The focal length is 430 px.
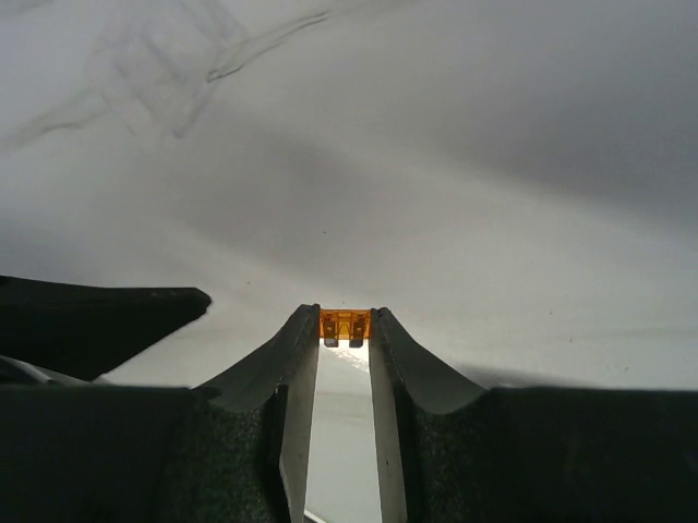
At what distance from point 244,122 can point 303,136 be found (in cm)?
4.5

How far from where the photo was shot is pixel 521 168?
0.732ft

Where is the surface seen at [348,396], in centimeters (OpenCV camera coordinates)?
(-0.3, 8.8, 28.4)

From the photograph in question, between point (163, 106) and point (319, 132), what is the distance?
0.127m

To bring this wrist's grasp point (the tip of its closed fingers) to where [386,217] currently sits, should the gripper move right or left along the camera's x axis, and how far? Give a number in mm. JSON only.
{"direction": "right", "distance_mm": 26}

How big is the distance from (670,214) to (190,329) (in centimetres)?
31.3

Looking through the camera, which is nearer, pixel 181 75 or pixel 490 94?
pixel 490 94

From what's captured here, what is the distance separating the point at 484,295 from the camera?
241mm

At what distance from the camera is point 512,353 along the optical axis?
0.240m

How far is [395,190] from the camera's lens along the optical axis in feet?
0.822

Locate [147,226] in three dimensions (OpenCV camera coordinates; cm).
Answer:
(-15.8, -3.0, 32.9)

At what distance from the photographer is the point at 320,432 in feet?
0.977

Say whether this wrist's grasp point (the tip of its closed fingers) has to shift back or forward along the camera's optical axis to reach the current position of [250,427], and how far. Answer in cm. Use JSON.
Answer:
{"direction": "back", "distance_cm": 10.4}

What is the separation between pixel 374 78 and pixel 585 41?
10.7 cm

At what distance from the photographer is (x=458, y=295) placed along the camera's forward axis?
24.6cm

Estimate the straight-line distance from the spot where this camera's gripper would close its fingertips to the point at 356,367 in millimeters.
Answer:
139

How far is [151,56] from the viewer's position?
30.2 cm

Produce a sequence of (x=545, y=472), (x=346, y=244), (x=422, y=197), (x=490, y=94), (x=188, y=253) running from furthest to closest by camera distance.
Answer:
(x=188, y=253) > (x=346, y=244) > (x=422, y=197) > (x=490, y=94) > (x=545, y=472)

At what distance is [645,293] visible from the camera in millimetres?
211

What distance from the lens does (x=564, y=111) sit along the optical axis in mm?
212

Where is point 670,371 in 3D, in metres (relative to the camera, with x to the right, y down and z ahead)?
(0.159, 0.053, 0.212)

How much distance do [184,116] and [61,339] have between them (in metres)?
0.184

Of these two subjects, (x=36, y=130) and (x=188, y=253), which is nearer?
(x=188, y=253)

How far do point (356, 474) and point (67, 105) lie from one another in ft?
1.189

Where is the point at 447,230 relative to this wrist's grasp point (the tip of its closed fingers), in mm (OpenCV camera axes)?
(60, -37, 94)

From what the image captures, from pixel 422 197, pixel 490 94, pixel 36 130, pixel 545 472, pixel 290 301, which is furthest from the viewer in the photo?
pixel 36 130

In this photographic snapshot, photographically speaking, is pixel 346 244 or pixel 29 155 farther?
pixel 29 155
